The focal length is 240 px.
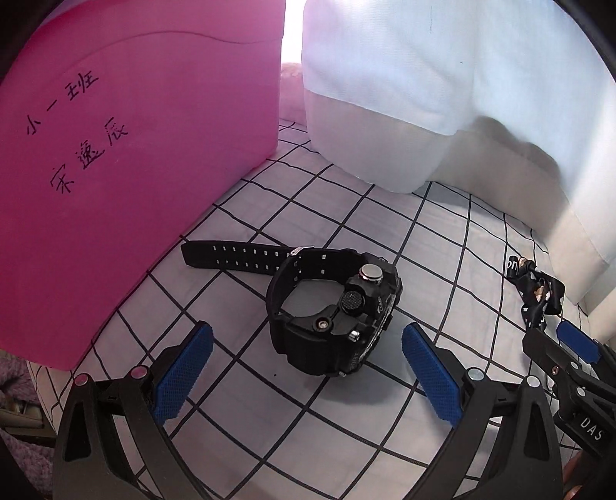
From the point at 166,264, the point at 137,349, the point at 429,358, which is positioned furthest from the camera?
the point at 166,264

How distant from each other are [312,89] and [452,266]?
0.646 ft

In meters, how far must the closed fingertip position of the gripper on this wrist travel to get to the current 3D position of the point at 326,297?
0.018

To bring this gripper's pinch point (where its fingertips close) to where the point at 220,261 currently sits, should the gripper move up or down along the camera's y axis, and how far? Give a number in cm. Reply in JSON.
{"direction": "up", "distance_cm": 3.2}

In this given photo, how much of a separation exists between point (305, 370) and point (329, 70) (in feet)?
0.713

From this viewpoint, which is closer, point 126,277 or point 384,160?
point 126,277

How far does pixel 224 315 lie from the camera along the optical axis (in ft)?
0.438

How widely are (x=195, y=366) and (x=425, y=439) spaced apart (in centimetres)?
12.6

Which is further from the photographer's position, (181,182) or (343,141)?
(343,141)

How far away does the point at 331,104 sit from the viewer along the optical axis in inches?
7.03

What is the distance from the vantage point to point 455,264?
0.505ft

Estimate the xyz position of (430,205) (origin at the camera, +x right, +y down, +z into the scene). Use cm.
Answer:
(10.9, -4.6, 18.9)

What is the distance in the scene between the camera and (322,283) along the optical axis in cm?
14.6

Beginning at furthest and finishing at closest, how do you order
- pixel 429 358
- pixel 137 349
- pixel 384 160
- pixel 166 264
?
pixel 384 160 → pixel 166 264 → pixel 137 349 → pixel 429 358

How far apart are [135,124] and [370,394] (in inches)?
7.35

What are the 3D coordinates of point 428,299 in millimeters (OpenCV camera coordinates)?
(79, 28, 139)

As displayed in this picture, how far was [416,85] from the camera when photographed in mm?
124

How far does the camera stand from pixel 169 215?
14.1cm

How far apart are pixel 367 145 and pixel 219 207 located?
13.6 cm

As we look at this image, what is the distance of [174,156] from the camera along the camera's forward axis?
0.386 ft

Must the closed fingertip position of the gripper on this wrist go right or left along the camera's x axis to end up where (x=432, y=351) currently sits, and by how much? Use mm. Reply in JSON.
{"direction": "right", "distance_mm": 51}

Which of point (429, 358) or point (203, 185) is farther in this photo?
point (203, 185)

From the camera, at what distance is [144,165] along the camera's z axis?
0.101 metres

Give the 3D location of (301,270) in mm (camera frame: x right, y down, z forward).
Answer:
(-4, 8, 139)

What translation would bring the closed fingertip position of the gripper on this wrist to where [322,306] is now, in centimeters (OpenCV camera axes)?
(0.8, -0.6, 0.7)

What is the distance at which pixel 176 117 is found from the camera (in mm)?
101

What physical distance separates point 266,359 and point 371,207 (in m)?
0.138
